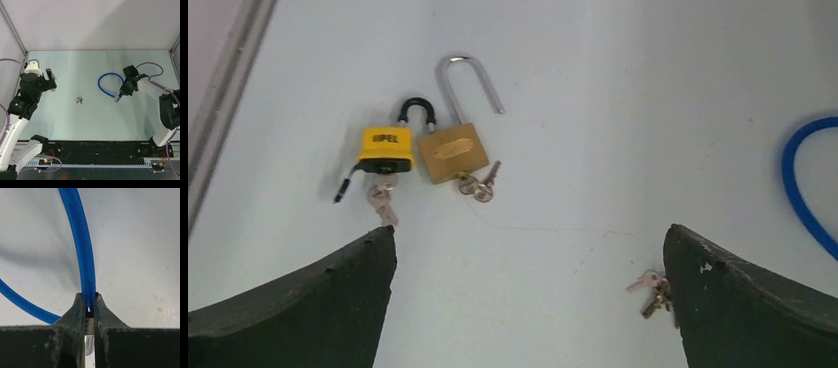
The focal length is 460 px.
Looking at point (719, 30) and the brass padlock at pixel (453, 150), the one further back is point (719, 30).
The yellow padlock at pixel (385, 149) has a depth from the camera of 0.414 m.
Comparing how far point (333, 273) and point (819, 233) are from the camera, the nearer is point (333, 273).
